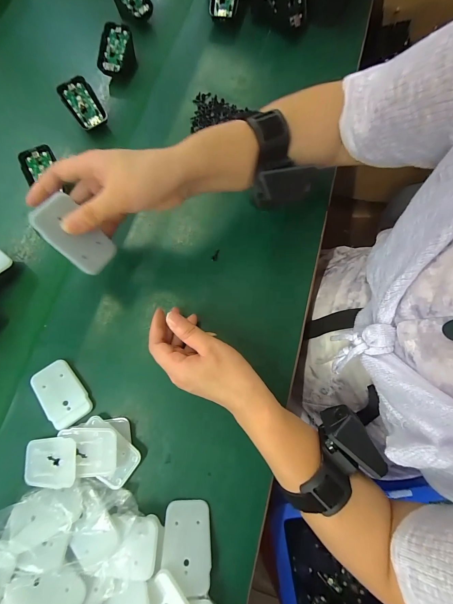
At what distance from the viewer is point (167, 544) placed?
0.23 meters

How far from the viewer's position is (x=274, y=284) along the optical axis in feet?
1.26

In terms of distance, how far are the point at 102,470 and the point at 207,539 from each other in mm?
121

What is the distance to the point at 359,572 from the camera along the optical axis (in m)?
0.21

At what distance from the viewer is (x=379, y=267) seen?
27.5 centimetres

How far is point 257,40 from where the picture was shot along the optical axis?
0.44m

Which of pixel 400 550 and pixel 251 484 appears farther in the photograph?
pixel 251 484

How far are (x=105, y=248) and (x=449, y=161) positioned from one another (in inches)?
11.87

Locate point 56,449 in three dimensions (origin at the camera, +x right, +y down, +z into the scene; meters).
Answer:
(-0.172, 0.149, 0.242)

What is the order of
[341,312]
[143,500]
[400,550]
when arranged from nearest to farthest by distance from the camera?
[400,550] < [143,500] < [341,312]

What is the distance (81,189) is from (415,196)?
0.31 metres

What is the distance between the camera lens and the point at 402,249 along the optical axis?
0.791 ft

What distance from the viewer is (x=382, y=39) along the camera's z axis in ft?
2.19

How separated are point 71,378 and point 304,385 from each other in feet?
0.98

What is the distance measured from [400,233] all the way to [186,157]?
0.21 metres

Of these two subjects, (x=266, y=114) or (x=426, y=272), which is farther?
(x=266, y=114)

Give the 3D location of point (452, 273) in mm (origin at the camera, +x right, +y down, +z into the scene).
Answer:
(156, -18, 190)

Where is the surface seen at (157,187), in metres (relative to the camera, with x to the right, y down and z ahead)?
(-0.063, -0.100, 0.231)

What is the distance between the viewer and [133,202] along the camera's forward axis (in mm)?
232

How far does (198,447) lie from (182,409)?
0.149 feet

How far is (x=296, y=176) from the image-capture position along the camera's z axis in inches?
10.87

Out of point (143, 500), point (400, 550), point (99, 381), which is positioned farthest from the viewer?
point (99, 381)
